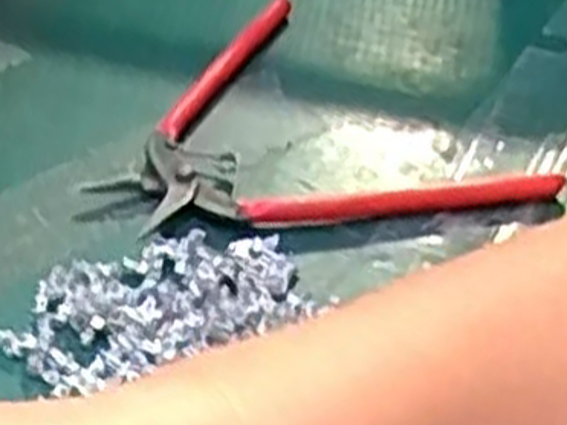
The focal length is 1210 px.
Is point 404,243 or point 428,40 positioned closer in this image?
point 404,243

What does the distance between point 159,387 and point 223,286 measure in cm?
13.6

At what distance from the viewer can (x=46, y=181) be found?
0.402 m

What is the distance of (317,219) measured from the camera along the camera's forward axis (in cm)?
38.4

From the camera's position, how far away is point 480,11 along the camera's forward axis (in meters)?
0.486

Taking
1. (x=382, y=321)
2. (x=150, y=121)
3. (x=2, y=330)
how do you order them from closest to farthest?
(x=382, y=321) → (x=2, y=330) → (x=150, y=121)

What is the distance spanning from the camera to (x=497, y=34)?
475mm

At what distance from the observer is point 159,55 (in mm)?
468

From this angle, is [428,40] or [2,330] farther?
[428,40]

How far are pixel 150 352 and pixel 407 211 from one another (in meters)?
0.101

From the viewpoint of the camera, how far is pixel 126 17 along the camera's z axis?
0.487 metres

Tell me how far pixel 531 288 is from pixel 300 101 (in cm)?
18.6

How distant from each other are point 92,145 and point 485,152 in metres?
0.134

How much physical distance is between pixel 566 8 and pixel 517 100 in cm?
6.9

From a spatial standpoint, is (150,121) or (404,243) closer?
(404,243)

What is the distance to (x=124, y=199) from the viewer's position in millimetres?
393

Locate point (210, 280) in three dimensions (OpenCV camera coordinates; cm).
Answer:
(-2.2, 2.0, 35.9)

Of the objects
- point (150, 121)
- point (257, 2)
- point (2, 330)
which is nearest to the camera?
point (2, 330)

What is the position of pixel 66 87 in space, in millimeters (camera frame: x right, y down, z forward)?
(-81, -46, 446)

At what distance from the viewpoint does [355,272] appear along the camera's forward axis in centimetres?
37.5

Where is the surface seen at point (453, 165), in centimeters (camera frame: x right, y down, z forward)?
(5.7, -1.6, 41.4)

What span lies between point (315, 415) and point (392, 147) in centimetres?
20.7

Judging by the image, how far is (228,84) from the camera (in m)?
0.449
